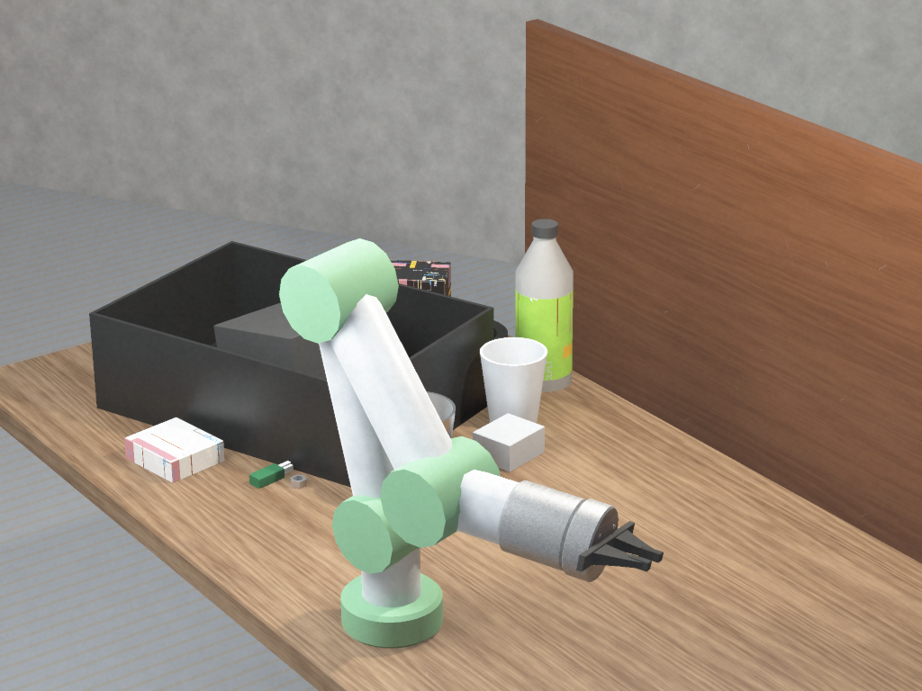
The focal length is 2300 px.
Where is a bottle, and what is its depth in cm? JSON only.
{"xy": [546, 302], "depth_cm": 264.6}
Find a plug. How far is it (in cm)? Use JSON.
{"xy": [270, 474], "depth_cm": 248.4}
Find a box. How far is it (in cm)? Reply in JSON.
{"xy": [511, 441], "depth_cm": 250.6}
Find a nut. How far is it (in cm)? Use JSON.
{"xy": [298, 481], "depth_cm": 247.6}
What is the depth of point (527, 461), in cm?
253.1
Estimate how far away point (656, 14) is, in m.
4.853
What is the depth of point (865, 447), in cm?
273.4
